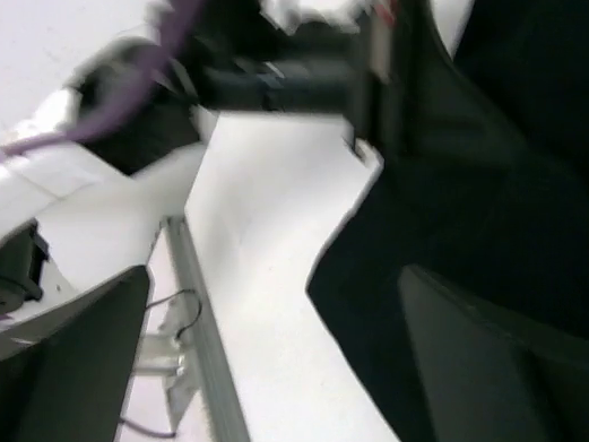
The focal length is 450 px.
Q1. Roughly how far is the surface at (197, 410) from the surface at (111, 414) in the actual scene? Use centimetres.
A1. 55.0 centimetres

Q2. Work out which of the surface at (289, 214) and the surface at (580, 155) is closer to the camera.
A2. the surface at (580, 155)

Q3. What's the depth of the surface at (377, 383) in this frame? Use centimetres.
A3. 32.3 centimetres

